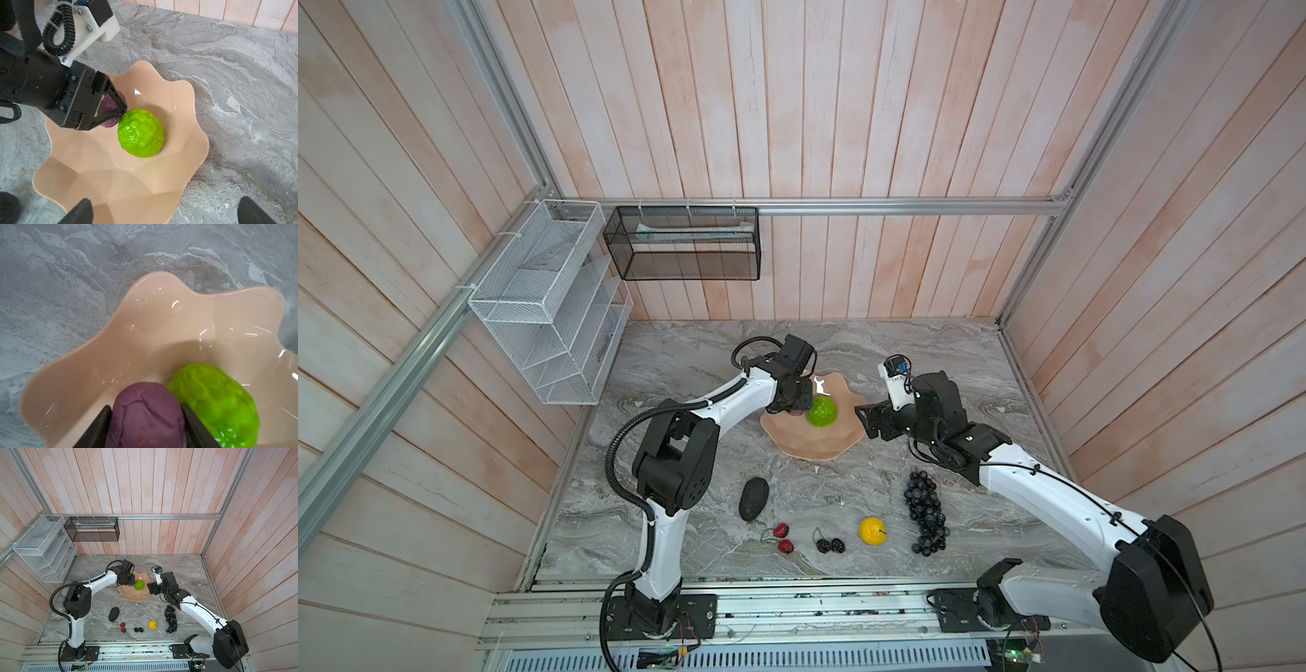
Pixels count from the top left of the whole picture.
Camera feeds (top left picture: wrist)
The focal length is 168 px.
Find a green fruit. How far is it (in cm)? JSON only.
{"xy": [141, 132], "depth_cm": 23.6}
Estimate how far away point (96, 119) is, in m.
0.211
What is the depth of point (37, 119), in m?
0.361
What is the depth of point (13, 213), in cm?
25.6
